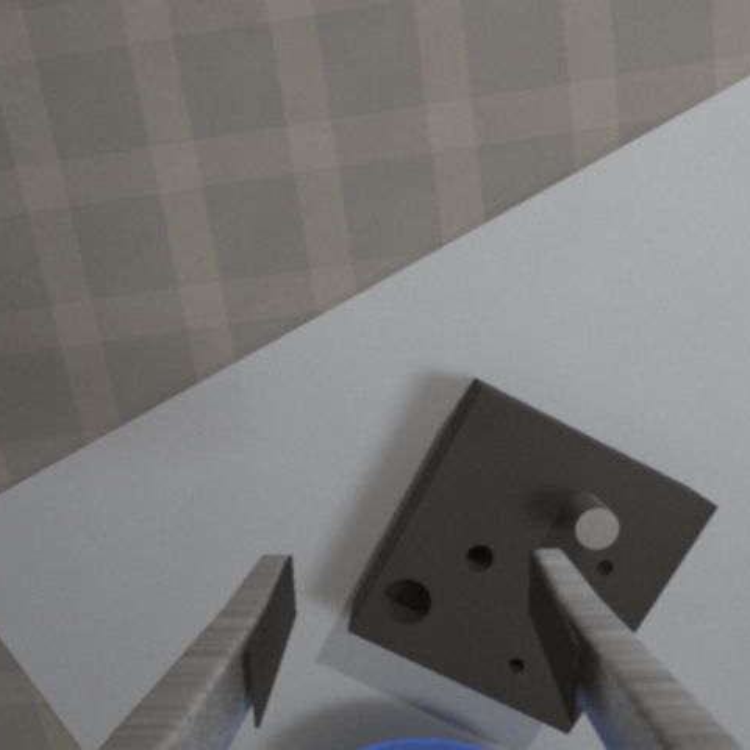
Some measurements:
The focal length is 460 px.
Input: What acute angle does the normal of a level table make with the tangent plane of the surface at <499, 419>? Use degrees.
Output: 90 deg
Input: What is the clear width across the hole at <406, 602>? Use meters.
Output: 0.02m
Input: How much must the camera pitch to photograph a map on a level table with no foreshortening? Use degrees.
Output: 10 deg
